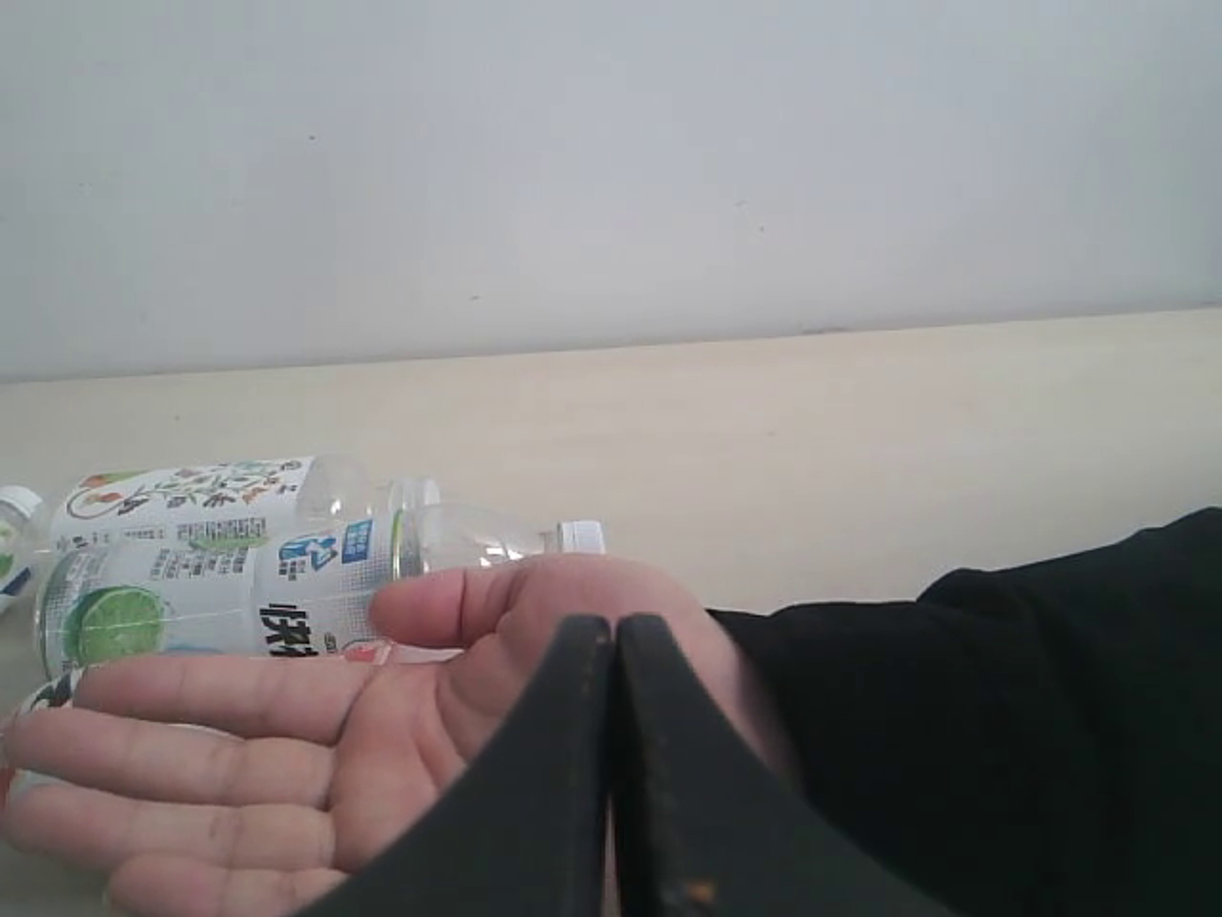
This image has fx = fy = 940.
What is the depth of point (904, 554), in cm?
46.5
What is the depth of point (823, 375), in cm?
63.7
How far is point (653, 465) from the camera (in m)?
0.551
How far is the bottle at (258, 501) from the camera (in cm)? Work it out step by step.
Actual size: about 17.3 cm
Edges: (52, 517), (437, 488)
Size in the image = sqrt((437 - 52)^2 + (517 - 488)^2) = 386 px
Distance = focal length * actual size / size in the image = 940 * 17.3 / 386 = 42.1 cm
